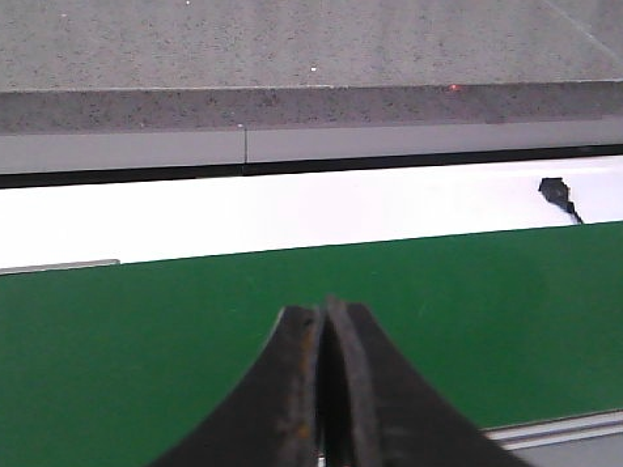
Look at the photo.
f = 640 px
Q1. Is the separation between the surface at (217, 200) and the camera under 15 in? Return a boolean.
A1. false

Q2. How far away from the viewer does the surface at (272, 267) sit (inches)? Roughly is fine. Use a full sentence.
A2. The surface at (272, 267) sits 16 in from the camera.

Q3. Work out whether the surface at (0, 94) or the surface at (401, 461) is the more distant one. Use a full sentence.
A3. Between the surface at (0, 94) and the surface at (401, 461), the one lying at greater depth is the surface at (0, 94).

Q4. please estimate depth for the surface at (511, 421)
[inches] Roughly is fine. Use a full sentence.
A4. The distance from the camera to the surface at (511, 421) is 13 in.

